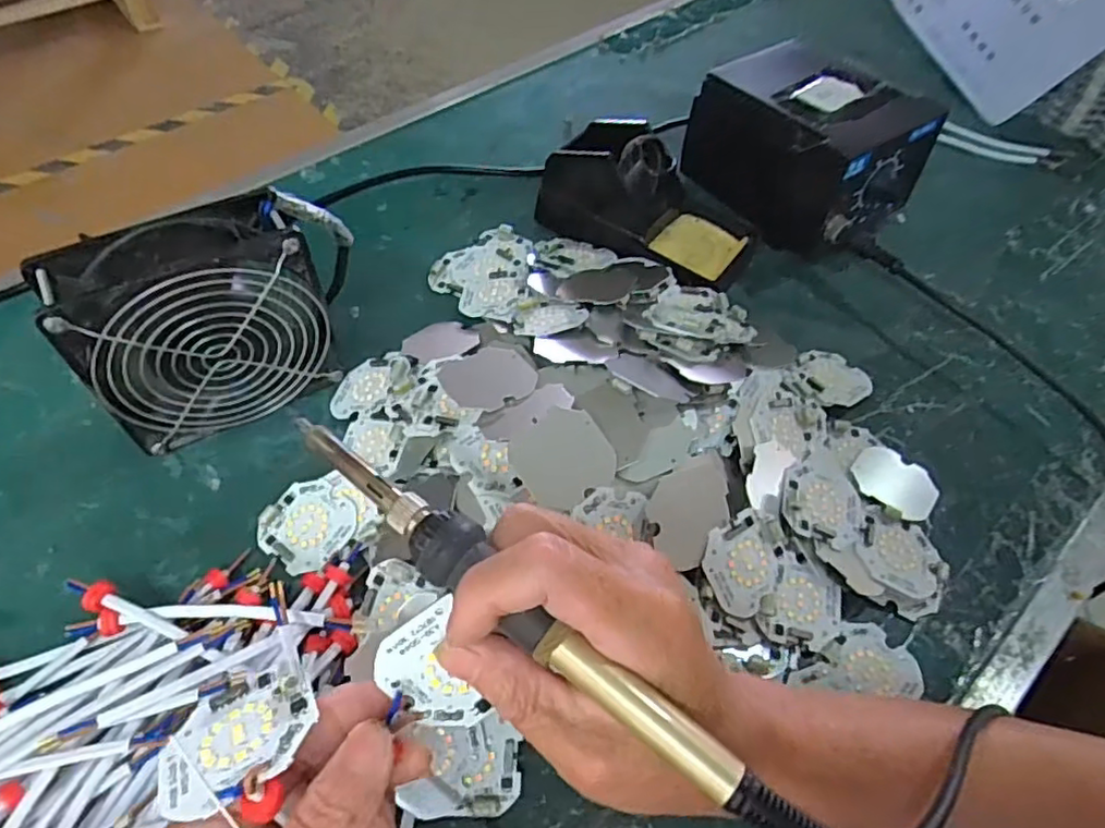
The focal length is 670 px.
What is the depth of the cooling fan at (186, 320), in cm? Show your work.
Edge pixels: (38, 329), (354, 237)
True size ≈ 17.7 cm
Apparent size = √((354 − 38)² + (329 − 237)²) = 329 px
Distance = focal length × true size ÷ apparent size = 670 × 17.7 ÷ 329 = 36.0 cm
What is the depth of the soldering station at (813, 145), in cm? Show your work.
Edge pixels: (693, 100), (911, 196)
True size ≈ 17.9 cm
Apparent size = √((911 − 693)² + (196 − 100)²) = 238 px
Distance = focal length × true size ÷ apparent size = 670 × 17.9 ÷ 238 = 50.4 cm
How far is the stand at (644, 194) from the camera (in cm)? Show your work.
Edge pixels: (545, 161), (754, 243)
True size ≈ 16.0 cm
Apparent size = √((754 − 545)² + (243 − 161)²) = 225 px
Distance = focal length × true size ÷ apparent size = 670 × 16.0 ÷ 225 = 47.6 cm
